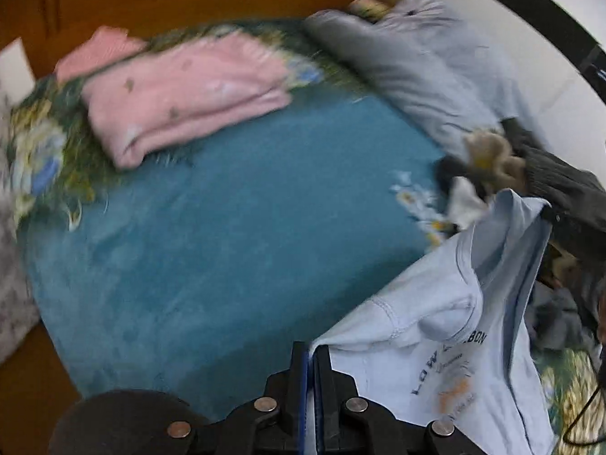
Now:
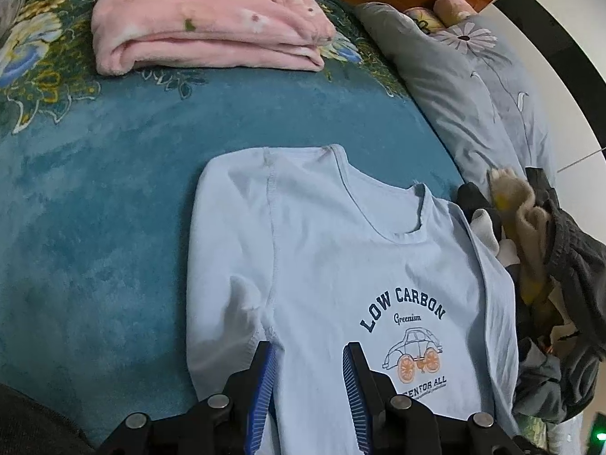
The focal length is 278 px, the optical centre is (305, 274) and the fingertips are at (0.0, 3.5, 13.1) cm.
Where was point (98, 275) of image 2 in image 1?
[174, 309]
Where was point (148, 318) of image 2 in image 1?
[213, 328]
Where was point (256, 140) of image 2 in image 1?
[257, 184]
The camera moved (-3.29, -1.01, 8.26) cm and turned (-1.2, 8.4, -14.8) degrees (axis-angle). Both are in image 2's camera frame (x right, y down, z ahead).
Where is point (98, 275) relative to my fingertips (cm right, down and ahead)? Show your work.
Same point in image 1: (174, 309)
Lens distortion: too large to triangulate
Estimated depth ≈ 14.2 cm
Right of the camera ≈ -13.2 cm
Down from the camera ≈ 0.1 cm
From the fingertips = (right, down, depth) − fingertips = (-13.2, 0.1, 14.2) − (0.0, 3.5, 13.1) = (-13.2, -3.4, 1.1) cm
Between the fingers? no
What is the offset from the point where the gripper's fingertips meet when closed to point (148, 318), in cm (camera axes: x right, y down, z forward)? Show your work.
Same point in image 1: (213, 328)
Lens distortion: too large to triangulate
Estimated depth ≈ 15.3 cm
Right of the camera ≈ -9.8 cm
Down from the camera ≈ 2.7 cm
From the fingertips = (right, down, depth) − fingertips = (-9.8, 2.7, 15.3) − (0.0, 3.5, 13.1) = (-9.8, -0.8, 2.2) cm
Between the fingers? no
